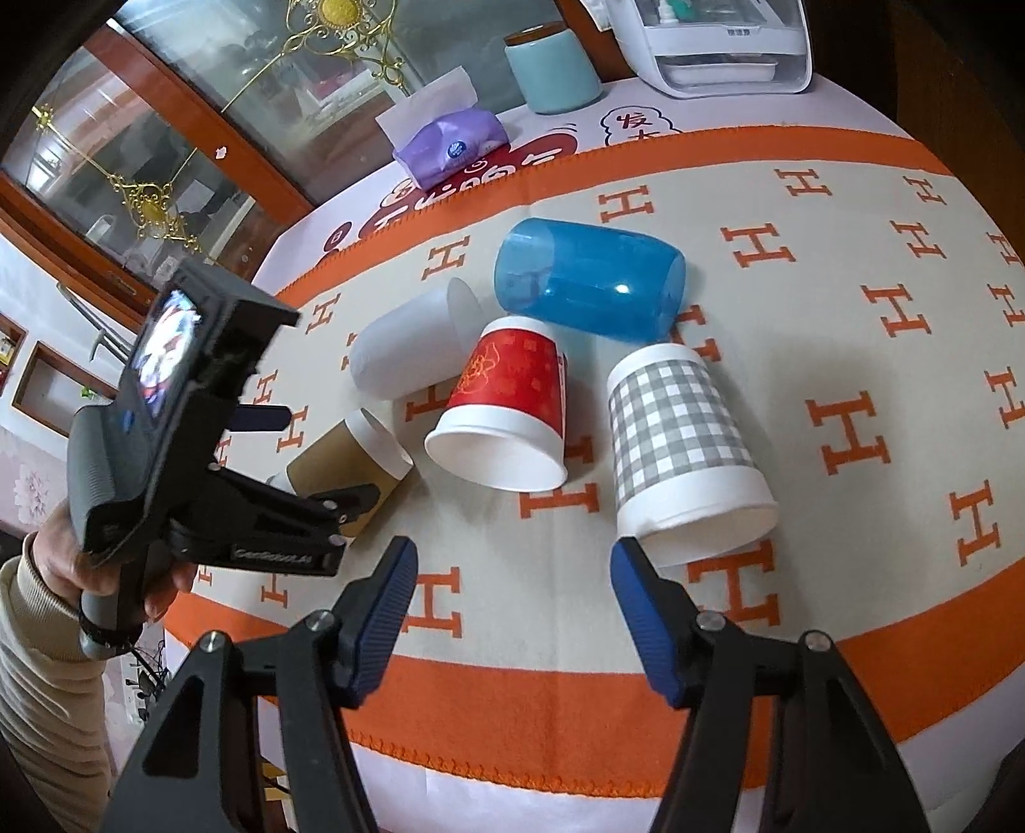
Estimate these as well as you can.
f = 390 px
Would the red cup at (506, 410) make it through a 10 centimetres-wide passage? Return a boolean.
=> true
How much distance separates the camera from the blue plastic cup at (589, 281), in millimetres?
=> 199 millimetres
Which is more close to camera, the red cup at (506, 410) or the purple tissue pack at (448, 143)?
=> the red cup
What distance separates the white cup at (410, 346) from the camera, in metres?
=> 0.236 metres
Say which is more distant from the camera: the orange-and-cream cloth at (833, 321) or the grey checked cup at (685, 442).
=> the orange-and-cream cloth
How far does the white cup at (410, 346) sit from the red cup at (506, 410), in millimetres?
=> 100 millimetres
